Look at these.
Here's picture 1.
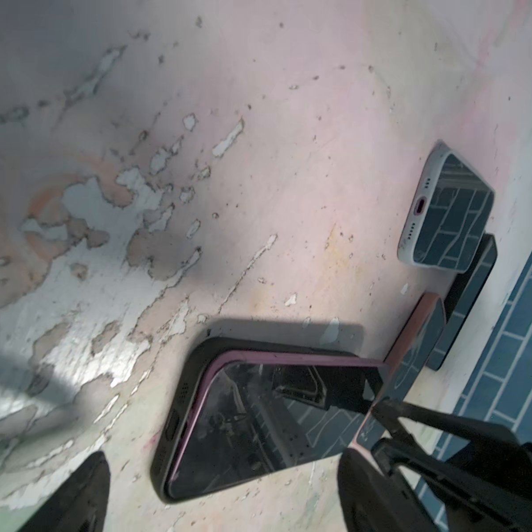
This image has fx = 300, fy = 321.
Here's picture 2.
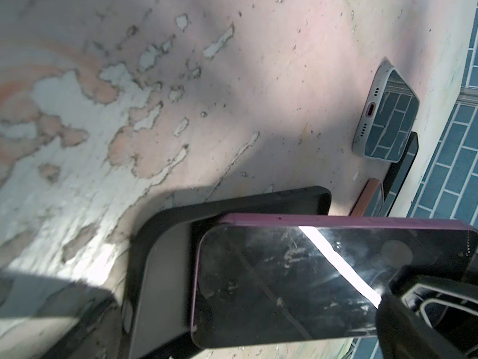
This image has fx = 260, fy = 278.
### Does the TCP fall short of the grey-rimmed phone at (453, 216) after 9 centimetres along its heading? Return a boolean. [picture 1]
True

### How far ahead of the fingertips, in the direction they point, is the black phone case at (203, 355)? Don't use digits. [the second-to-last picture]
Four centimetres

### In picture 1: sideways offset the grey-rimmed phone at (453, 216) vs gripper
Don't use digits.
Eighteen centimetres right

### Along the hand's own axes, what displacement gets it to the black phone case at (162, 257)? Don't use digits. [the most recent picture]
Three centimetres left, one centimetre up, two centimetres forward

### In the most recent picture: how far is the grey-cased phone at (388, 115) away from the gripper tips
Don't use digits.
Twenty-one centimetres

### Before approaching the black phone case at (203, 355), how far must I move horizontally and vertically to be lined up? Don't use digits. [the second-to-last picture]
One centimetre left, one centimetre up

